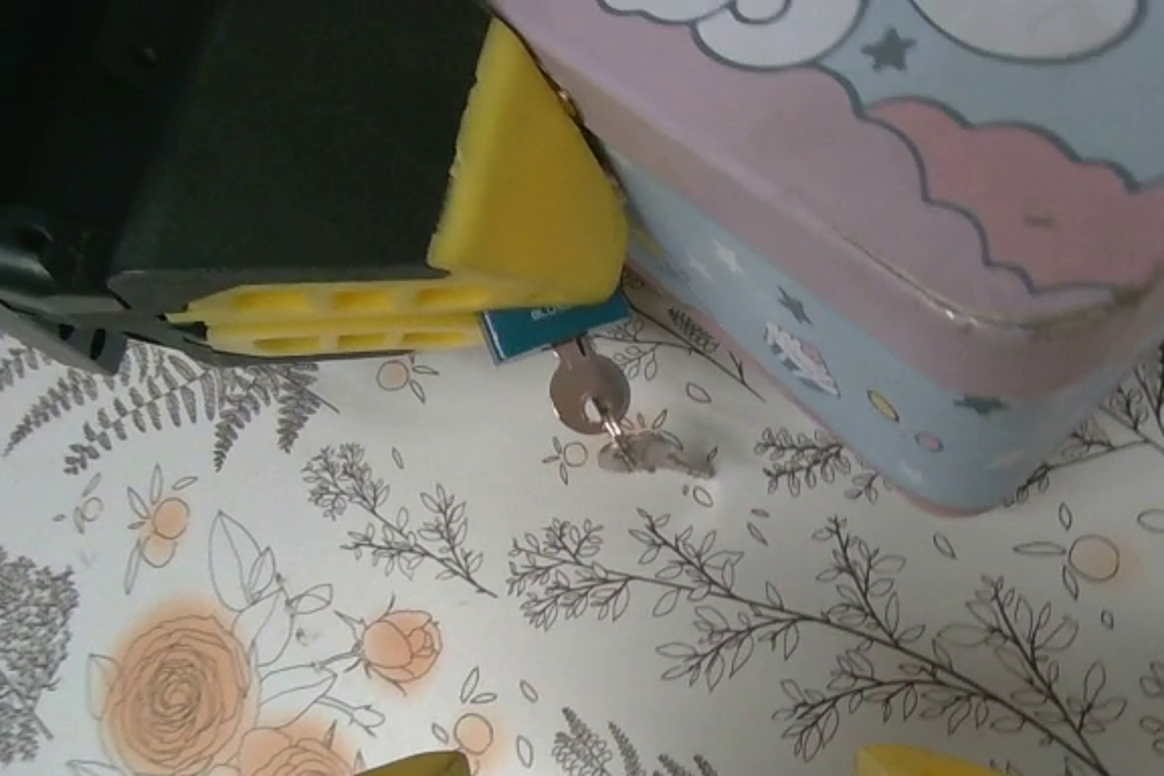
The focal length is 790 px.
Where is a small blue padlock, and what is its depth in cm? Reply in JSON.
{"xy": [546, 324], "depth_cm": 12.8}
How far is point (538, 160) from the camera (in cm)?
10.8
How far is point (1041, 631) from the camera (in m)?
0.151
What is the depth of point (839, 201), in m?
0.086
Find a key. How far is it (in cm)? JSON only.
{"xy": [587, 395], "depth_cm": 14.4}
